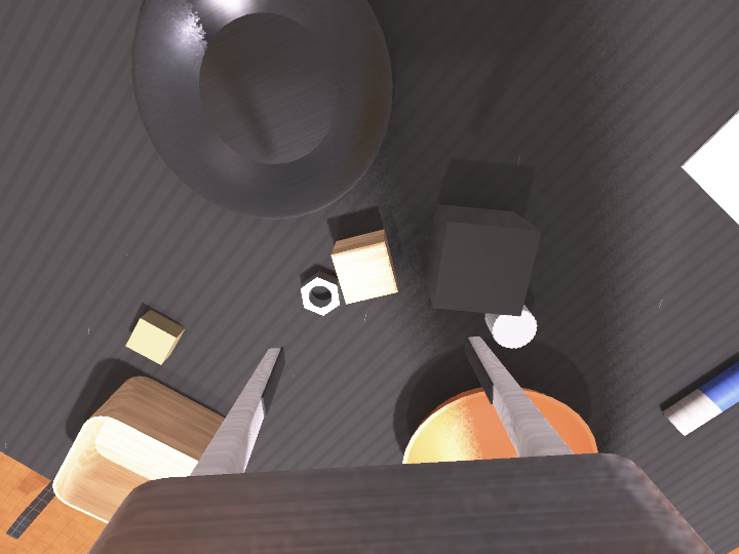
distance camera the plate at (264,99)
Answer in centimetres. Roughly is fine. Number only.
26
what's the real distance the plate at (264,99) to the nut at (315,302)
Answer in centimetres. Roughly is fine. Number only.
14
am i right that the tray at (128,453) is further from camera than the nut at (315,302)
Yes or no?
yes
Which is more close to camera, the cap at (512,328) or the spot at pixel (404,7)?
spot at pixel (404,7)
Check whether the battery at (705,401) lies at a greater depth than the block at (480,260). Yes or no?
yes
